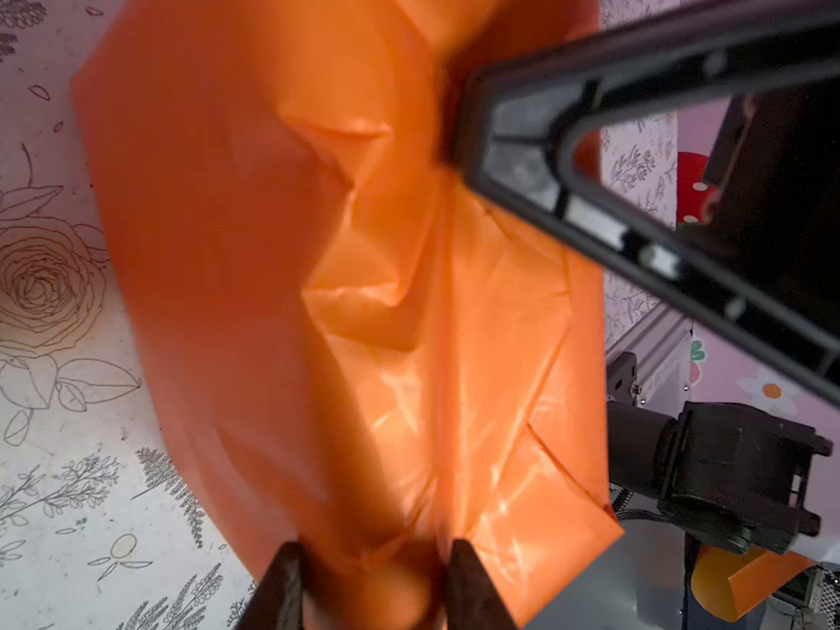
what correction lines the end effector up with the glossy bright orange wrapping paper located at column 369, row 333? horizontal and vertical
I need it in inches.
left: 0.1 in and up: 1.9 in

